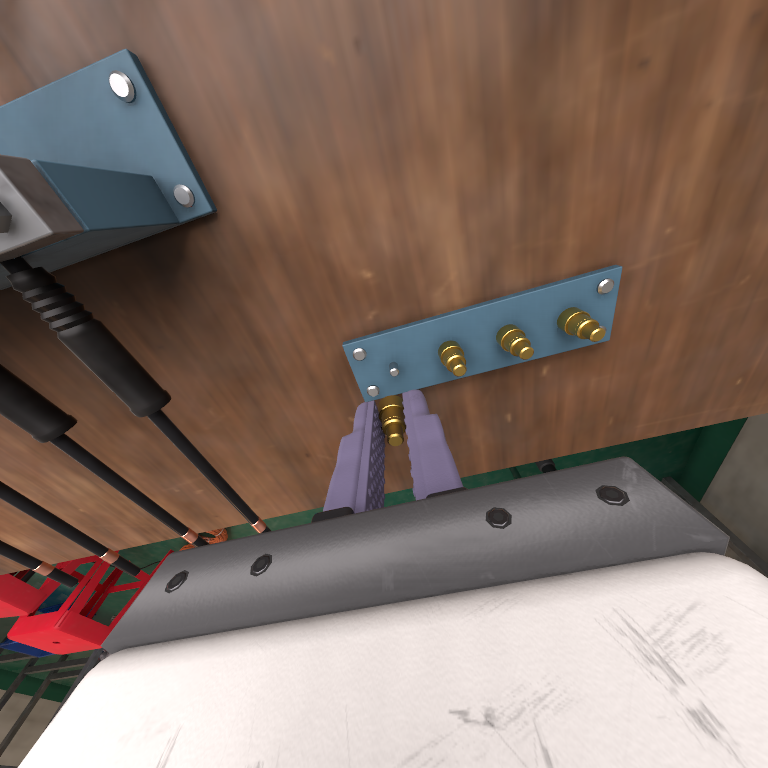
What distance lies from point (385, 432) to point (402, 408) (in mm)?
15

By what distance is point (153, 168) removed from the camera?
0.127m

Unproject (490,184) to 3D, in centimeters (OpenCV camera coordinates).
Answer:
(5.4, -10.1, 14.0)

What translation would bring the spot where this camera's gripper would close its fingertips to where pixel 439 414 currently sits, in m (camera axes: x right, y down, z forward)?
(0.039, 0.009, 0.067)

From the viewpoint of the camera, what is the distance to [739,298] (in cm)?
17.7

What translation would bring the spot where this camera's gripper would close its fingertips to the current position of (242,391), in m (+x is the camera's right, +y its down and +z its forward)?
(-0.108, -0.010, 0.049)

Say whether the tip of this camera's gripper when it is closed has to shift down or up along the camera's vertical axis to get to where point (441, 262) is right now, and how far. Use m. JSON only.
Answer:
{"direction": "up", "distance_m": 0.085}

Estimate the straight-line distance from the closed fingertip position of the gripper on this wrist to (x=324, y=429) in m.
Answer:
0.091

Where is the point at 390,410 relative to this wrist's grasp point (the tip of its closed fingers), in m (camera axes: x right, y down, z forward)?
(-0.002, -0.002, -0.012)

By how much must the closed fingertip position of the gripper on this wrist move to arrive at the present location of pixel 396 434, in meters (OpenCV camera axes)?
(0.001, 0.008, -0.023)

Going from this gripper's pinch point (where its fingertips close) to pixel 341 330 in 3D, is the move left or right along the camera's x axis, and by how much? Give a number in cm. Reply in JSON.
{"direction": "left", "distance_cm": 3.2}

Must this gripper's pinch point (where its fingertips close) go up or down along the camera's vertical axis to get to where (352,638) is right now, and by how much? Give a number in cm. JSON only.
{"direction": "down", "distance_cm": 2.3}

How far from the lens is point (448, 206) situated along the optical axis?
14.4 cm

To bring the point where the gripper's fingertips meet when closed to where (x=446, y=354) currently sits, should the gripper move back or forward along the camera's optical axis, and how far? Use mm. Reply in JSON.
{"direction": "forward", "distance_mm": 19}

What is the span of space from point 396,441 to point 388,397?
26 mm

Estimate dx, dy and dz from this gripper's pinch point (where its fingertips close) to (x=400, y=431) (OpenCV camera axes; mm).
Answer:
(3, 7, -21)

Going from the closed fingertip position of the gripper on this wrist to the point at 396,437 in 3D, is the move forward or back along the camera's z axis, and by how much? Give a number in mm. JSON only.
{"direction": "back", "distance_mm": 23}

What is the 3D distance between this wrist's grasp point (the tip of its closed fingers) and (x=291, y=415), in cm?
9.9

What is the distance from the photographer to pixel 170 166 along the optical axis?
0.415 feet
